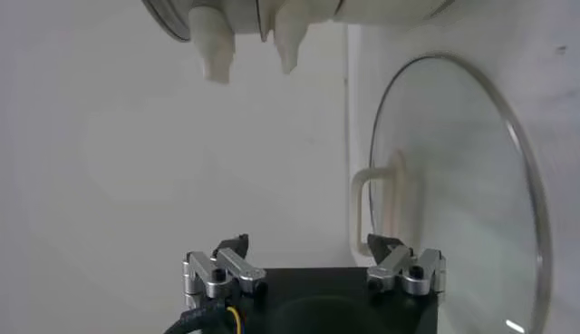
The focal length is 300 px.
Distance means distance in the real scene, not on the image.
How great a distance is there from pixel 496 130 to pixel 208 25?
0.672ft

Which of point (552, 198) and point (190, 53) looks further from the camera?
point (190, 53)

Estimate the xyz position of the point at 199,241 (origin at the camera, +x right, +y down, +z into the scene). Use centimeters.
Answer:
(-19.1, 14.8, 61.2)

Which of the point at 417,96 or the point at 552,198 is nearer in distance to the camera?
the point at 552,198

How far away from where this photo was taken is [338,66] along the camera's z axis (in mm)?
550

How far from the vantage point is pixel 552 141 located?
0.157m

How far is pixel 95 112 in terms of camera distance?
53.5cm

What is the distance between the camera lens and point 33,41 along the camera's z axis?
1.645ft

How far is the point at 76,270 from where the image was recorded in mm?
604

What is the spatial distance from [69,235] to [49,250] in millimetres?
53

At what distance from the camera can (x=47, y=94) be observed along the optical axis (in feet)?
1.711

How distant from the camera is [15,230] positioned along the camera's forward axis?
1.880 ft

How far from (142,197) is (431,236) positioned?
51.9 centimetres

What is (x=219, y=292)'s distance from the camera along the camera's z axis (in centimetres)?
15.0

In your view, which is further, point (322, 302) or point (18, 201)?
point (18, 201)

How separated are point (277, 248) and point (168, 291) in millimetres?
254

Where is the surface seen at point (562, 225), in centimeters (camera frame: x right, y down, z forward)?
(14.3, 2.9, 15.6)

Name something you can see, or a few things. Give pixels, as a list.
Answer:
- glass lid [453,181]
